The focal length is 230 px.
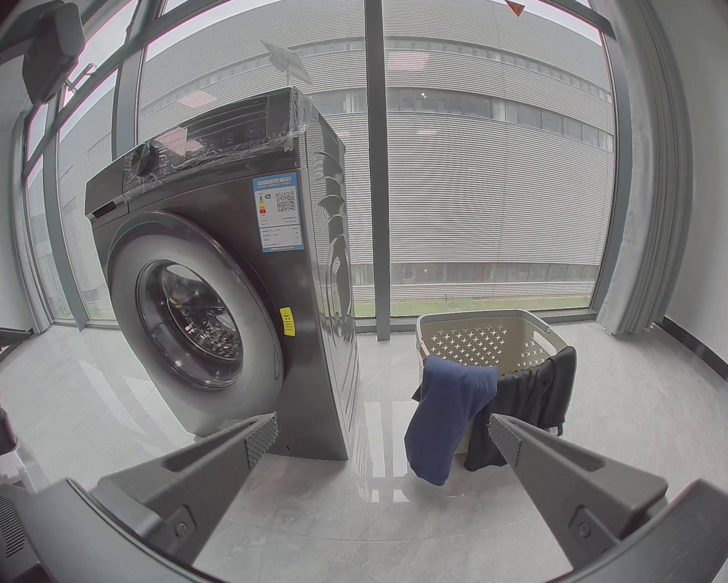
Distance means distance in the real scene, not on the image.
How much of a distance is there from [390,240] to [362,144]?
0.46 meters

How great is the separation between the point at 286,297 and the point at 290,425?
1.136 ft

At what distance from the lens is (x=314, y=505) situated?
0.44 m

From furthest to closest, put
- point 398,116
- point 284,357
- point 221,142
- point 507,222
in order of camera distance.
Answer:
point 507,222 > point 398,116 > point 284,357 > point 221,142

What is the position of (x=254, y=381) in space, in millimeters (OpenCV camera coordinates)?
(-210, 169, 400)

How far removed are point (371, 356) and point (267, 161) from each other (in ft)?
2.95

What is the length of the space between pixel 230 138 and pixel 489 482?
914 mm

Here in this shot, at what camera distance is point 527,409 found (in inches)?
15.92

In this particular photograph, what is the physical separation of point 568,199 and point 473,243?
0.64 meters

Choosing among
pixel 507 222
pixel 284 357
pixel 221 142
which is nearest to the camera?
pixel 221 142

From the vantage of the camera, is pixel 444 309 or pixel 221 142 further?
pixel 444 309

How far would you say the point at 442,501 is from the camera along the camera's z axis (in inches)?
16.76

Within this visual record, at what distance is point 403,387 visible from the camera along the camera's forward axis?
0.83m

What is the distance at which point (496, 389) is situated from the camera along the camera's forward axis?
1.257 feet

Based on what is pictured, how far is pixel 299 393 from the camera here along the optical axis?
0.45 meters

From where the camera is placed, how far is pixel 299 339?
0.39m

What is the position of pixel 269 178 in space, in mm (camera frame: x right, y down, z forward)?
(-132, -158, 293)

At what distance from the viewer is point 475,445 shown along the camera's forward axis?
0.44 metres

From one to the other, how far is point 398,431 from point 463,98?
4.567 ft

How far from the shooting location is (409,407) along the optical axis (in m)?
0.74

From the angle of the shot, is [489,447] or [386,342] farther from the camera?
[386,342]

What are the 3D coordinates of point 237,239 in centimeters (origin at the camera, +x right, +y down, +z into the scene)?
(-19.7, -8.2, 33.0)

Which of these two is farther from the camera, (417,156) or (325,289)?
(417,156)
